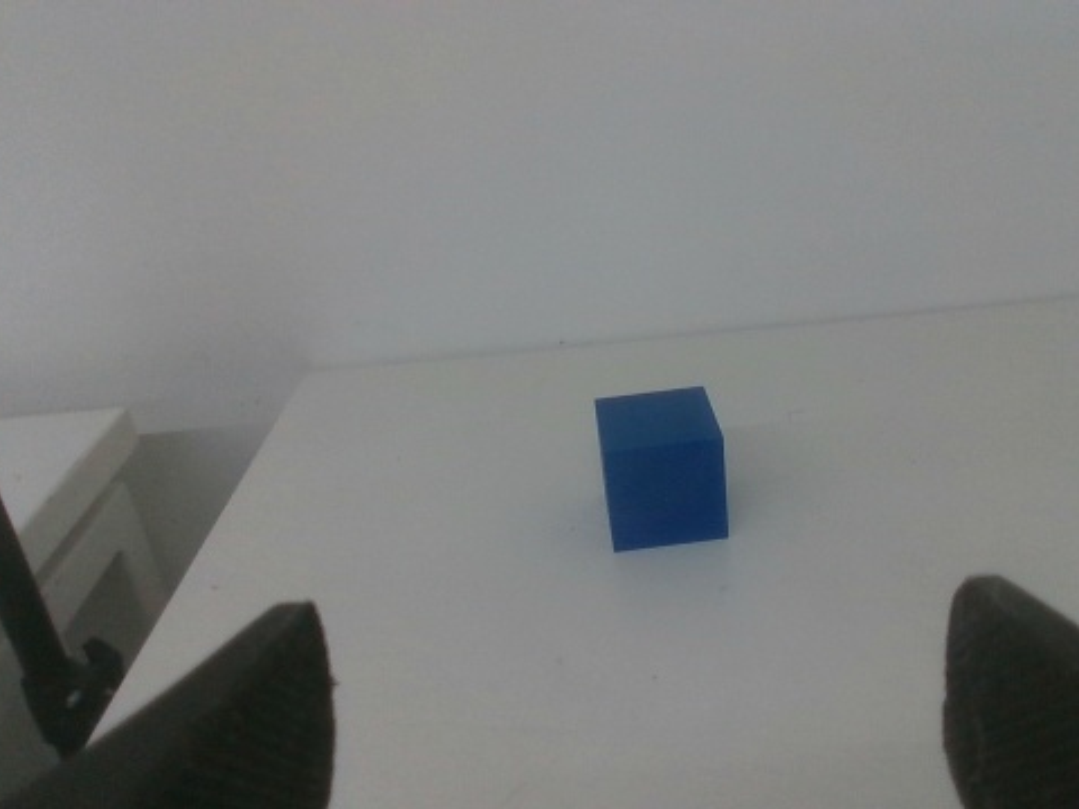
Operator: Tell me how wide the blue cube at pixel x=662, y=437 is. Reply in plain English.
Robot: Maybe 4.9 cm.
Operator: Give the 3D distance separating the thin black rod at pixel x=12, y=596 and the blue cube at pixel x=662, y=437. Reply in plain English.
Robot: That's roughly 27.8 cm.
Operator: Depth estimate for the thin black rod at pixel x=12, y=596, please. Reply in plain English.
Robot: Close to 42.6 cm.
